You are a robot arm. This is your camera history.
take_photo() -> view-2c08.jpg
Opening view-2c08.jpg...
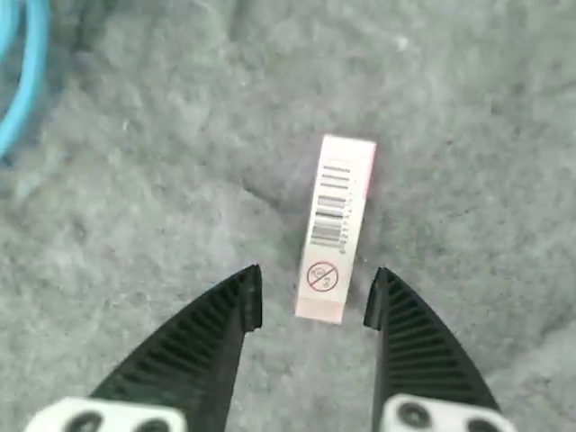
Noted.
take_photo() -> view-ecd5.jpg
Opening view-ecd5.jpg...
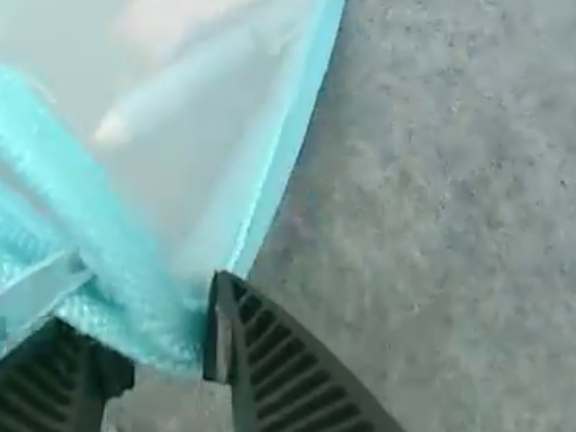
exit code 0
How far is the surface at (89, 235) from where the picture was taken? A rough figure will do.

roughly 0.10 metres

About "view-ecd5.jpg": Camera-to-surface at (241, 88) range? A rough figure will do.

roughly 0.23 metres

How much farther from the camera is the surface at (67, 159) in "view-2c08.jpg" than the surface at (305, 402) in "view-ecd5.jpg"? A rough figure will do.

0.03 metres

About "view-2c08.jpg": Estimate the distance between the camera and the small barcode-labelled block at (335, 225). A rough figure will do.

roughly 0.12 metres

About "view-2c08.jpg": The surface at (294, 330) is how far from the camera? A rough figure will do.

roughly 0.15 metres

